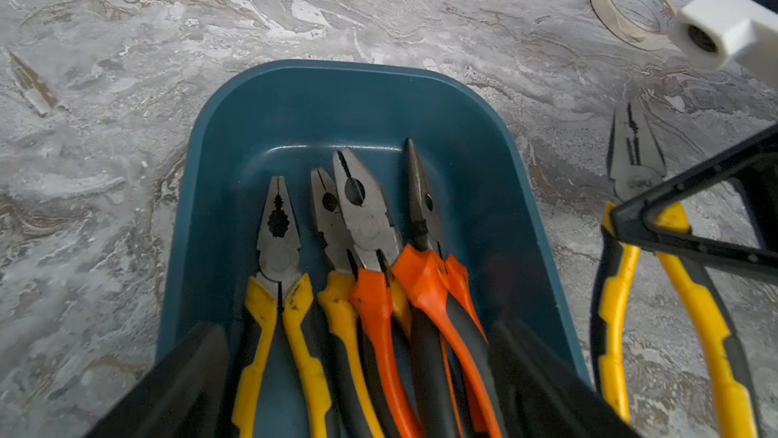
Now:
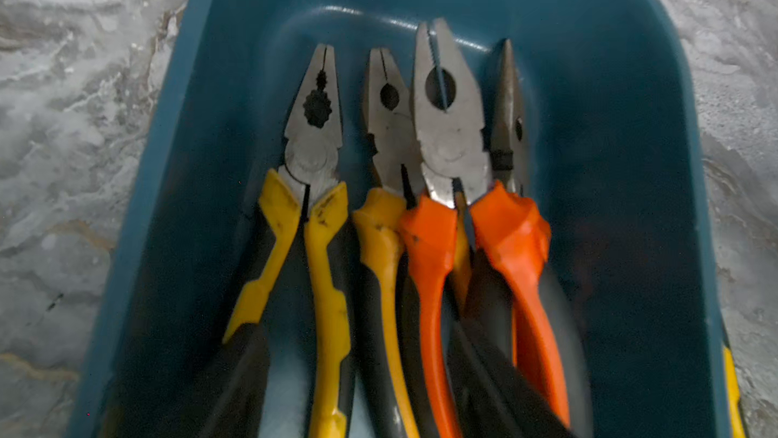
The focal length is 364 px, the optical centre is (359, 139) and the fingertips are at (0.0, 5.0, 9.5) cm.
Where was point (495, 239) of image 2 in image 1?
[410, 285]
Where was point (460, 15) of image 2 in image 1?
[375, 131]
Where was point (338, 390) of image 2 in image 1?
out of view
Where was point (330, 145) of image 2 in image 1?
[291, 248]
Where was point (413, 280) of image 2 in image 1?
[367, 334]
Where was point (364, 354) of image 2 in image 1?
[343, 405]
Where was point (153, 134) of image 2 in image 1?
[170, 274]
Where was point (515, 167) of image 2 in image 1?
[429, 230]
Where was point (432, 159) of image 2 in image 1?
[359, 240]
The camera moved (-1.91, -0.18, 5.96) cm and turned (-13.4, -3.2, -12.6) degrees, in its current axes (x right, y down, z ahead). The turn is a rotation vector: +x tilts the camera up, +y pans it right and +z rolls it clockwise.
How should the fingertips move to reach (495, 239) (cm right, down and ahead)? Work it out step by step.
Same point in image 1: (410, 285)
Lens distortion: small
Corrected for the turn = (410, 285) rotated by (13.4, 3.2, 12.6) degrees = (405, 203)
Disparity in x = 405 - 495 = -90 px
Pixels from centre = 405 - 359 = 46 px
Depth = (focal length × move right - pixels from centre × move ahead) / disparity = (364 × (-1.91) - 46 × 5.96) / (-90) = (-695.24 - 274.16) / (-90) = -969.4 / (-90) = 10.8 cm
Right of the camera ≈ 4.1 cm
Down from the camera ≈ 2.8 cm
Offset = (right, down, depth) - fingertips = (4.1, 2.8, 10.8) - (0.0, 5.0, 9.5) = (4.1, -2.2, 1.3) cm
If I closed now, would that point be between the fingertips? no
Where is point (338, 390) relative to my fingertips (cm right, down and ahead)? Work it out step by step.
Same point in image 1: out of view, so can't triangulate
Estimated depth ≈ 12.0 cm
Right of the camera ≈ -0.7 cm
Down from the camera ≈ 7.8 cm
Offset = (right, down, depth) - fingertips = (-0.7, 7.8, 12.0) - (0.0, 5.0, 9.5) = (-0.7, 2.8, 2.5) cm
If I closed now, would that point be between the fingertips? no
